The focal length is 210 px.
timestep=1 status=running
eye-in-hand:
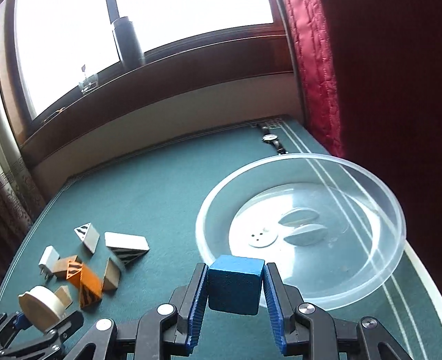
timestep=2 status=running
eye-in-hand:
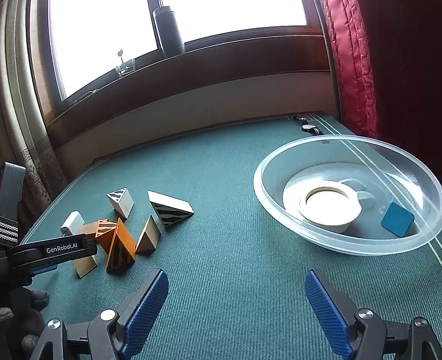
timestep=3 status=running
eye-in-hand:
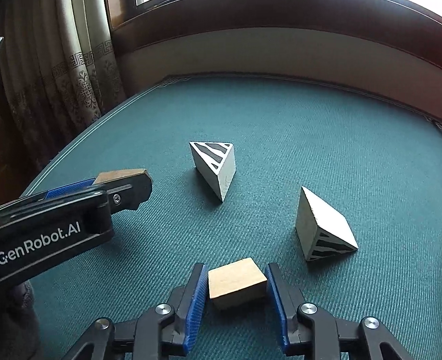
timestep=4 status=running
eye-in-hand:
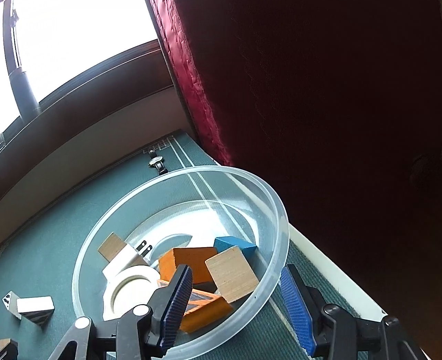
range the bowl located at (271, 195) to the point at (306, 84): 249 mm
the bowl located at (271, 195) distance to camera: 192 mm
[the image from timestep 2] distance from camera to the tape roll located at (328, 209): 181 mm
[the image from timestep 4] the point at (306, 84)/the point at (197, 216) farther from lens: The point at (306, 84)
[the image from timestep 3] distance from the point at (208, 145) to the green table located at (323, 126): 161 mm
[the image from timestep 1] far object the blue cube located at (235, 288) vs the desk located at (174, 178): The desk
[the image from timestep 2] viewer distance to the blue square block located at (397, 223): 153 mm
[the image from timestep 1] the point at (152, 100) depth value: 552 mm
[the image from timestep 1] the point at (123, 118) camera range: 574 mm
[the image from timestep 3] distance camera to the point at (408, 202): 141 mm
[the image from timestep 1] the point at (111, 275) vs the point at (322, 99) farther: The point at (322, 99)
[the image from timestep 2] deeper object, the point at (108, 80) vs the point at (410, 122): The point at (108, 80)
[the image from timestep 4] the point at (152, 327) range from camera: 64 mm
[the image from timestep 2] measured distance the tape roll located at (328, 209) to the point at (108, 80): 787 mm
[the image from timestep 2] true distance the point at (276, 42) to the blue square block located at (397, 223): 542 mm
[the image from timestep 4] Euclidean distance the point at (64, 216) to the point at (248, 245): 427 mm
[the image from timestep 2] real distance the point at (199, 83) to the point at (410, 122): 529 mm
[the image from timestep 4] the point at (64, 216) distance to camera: 377 mm
